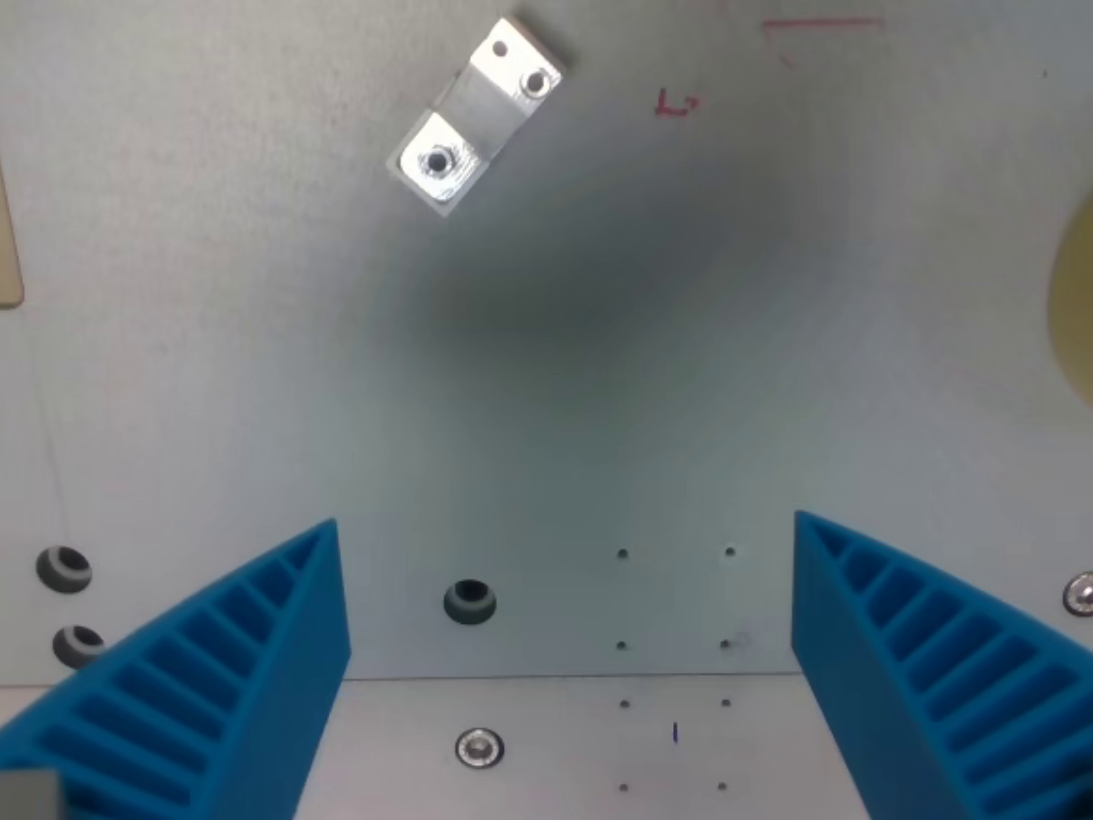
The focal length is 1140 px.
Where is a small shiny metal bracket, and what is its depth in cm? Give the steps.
Pixel: (506, 79)
Edge pixels: (413, 188), (535, 45)
Size in pixels = sqrt((535 - 413)^2 + (188 - 45)^2) = 188 px
True size: about 5.3 cm
Depth = focal length * true size / size in pixels = 1140 * 5.3 / 188 = 32.1 cm
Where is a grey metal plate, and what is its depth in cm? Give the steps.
Pixel: (683, 330)
Edge pixels: (31, 342), (1046, 342)
Size in pixels = 1046 - 31 = 1015 px
True size: about 31.5 cm
Depth = focal length * true size / size in pixels = 1140 * 31.5 / 1015 = 35.4 cm
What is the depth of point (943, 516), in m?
0.385
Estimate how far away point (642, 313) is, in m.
0.353
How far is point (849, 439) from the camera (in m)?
0.373
